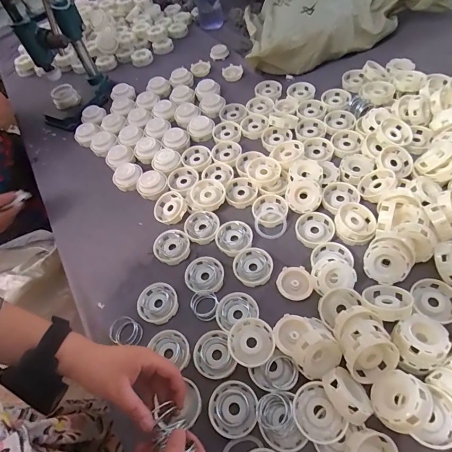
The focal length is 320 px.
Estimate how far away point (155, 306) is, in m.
0.492
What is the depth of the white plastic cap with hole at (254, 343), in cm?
43.1
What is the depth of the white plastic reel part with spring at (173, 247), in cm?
54.5
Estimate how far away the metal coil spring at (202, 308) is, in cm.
48.1
